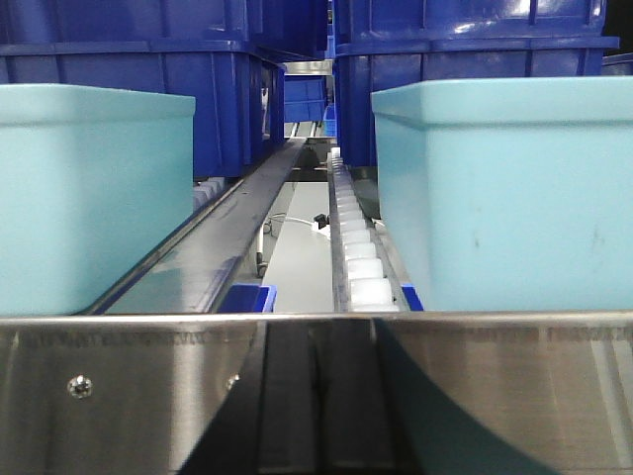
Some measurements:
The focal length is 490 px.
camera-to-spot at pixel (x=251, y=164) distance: 72.0 centimetres
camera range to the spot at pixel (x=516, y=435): 20.7 centimetres
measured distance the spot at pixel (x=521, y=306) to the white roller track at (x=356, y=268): 12.2 centimetres
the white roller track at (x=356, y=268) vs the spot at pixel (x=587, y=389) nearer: the spot at pixel (x=587, y=389)
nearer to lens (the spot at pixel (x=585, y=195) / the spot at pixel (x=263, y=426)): the spot at pixel (x=263, y=426)
